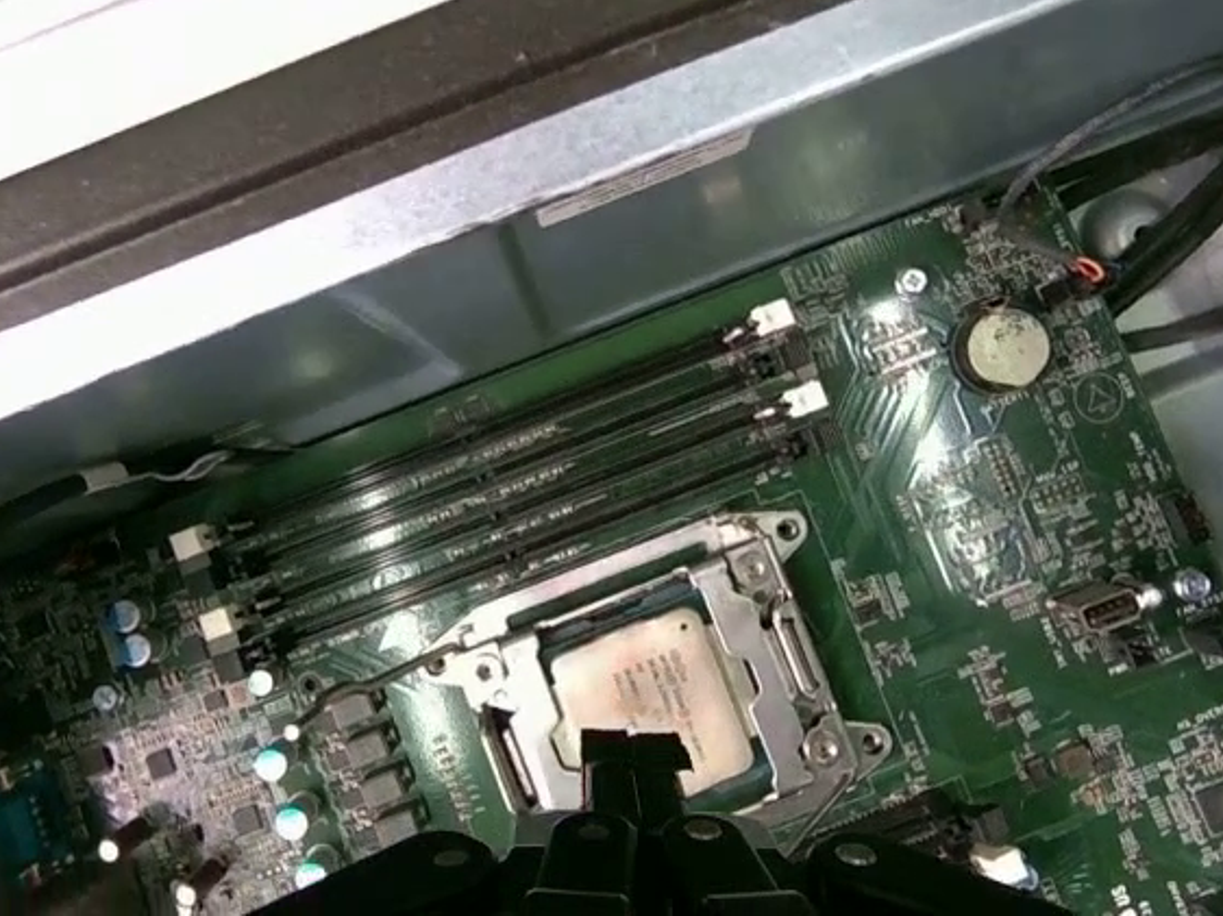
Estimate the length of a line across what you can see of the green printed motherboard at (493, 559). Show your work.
True size ≈ 29.6 cm
Edges: (40, 559), (1211, 561)
Size in the image = √((1211 - 40)² + (561 - 559)²) = 1171 px
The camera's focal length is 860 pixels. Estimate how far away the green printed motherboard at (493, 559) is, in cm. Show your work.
Depth = focal length × true size / size in the image = 860 × 29.6 / 1171 = 21.7 cm
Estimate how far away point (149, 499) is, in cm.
21.7
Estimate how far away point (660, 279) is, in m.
0.188
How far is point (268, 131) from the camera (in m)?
0.070
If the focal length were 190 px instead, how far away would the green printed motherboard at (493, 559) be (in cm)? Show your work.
Depth = focal length × true size / size in the image = 190 × 29.6 / 1171 = 4.8 cm
